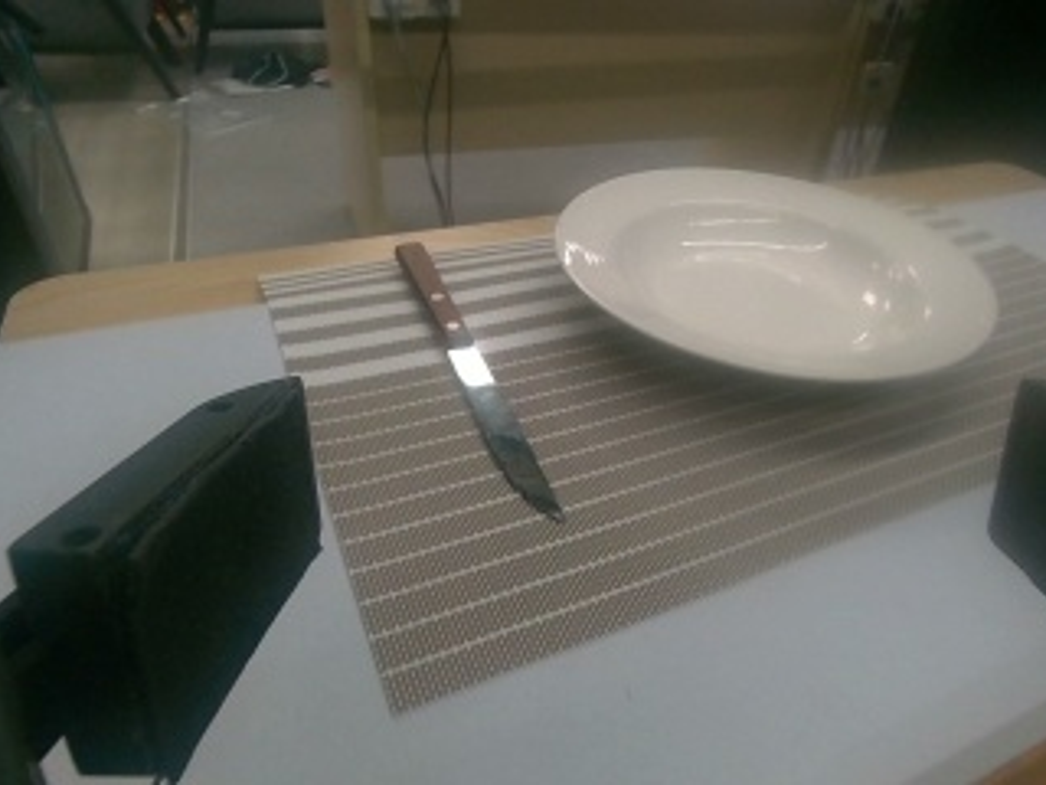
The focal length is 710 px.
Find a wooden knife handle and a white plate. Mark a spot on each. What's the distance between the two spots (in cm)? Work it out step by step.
Wooden knife handle: at (416, 263), depth ≈ 37.4 cm
White plate: at (769, 269), depth ≈ 39.6 cm
Offset in the image plane ≈ 19.2 cm
Depth offset = 39.6 - 37.4 = 2.2 cm
Straight-line distance = sqrt(offset in the image plane^2 + depth offset^2) = sqrt(19.2^2 + 2.2^2) = 19.3 cm
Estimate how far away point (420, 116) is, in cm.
146.6
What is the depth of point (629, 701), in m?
0.198
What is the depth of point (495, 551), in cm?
23.7
